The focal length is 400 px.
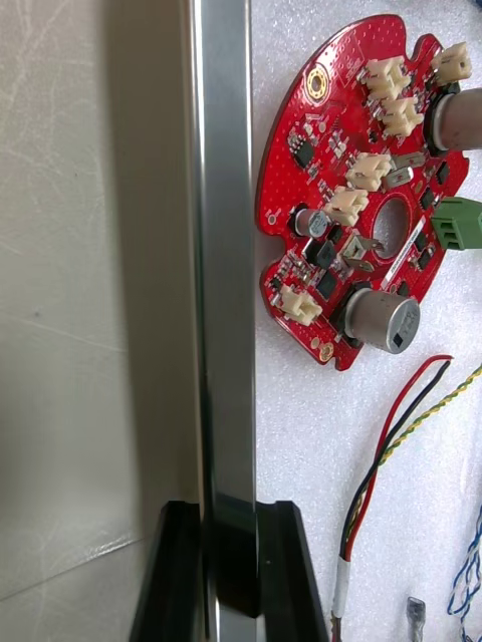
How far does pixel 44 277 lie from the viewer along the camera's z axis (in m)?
0.084

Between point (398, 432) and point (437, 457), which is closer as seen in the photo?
point (398, 432)

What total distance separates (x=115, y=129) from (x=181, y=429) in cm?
7.8

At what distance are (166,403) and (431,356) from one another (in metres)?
0.169

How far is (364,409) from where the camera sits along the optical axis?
7.42 inches

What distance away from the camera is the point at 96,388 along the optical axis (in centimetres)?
9.5

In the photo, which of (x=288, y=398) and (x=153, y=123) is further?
(x=288, y=398)

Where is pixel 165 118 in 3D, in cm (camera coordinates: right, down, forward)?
(-1.6, -4.7, 9.2)

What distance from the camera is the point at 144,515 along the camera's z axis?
11.1 cm

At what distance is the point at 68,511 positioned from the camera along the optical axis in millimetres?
98

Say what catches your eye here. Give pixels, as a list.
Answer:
- circuit board (363,202)

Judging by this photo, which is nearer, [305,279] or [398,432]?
[305,279]

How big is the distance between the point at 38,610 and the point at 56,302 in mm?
79

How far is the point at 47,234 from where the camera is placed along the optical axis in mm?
82

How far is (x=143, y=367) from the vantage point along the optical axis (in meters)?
0.102

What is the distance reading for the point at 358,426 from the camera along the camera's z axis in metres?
0.189

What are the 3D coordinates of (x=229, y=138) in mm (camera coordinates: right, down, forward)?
(-1, -34, 73)

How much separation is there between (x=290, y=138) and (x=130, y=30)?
49 millimetres
